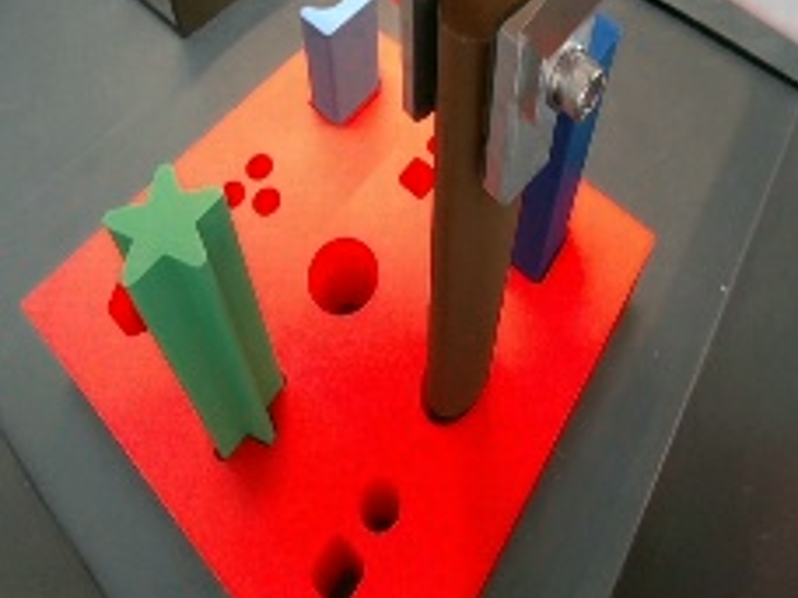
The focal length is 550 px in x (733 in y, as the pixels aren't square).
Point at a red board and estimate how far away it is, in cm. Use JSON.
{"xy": [358, 543], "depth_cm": 22.0}
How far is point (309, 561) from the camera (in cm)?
21.6
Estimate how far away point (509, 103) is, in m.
0.116
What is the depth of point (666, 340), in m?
0.324
